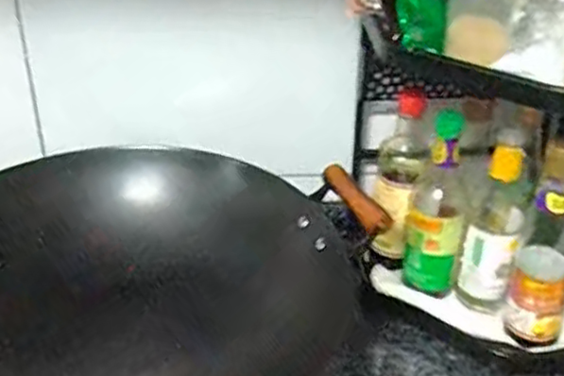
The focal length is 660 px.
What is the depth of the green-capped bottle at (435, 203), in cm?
79.0
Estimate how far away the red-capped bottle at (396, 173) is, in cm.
84.0
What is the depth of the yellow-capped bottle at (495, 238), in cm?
78.8
